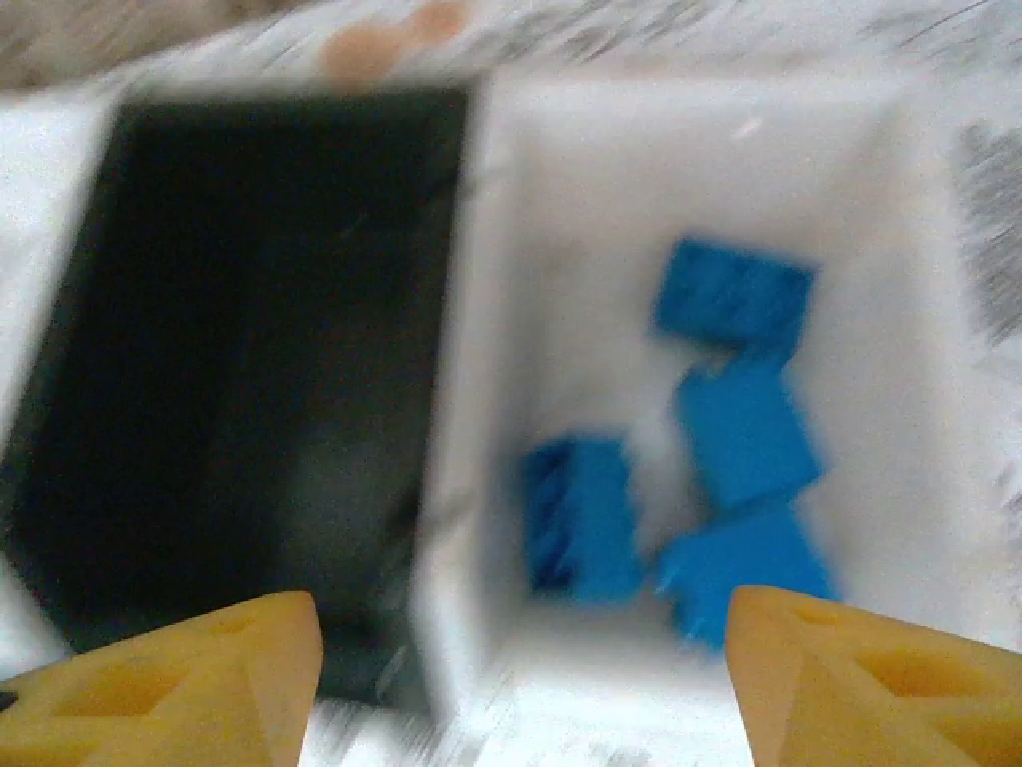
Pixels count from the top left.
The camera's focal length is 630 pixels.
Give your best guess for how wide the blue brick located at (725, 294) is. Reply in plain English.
The blue brick located at (725, 294): about 0.032 meters.
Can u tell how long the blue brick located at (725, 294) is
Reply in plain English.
Estimated 0.046 meters.
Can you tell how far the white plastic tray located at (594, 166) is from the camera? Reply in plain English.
About 0.193 meters.
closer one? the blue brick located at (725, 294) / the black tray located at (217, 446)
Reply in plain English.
The blue brick.
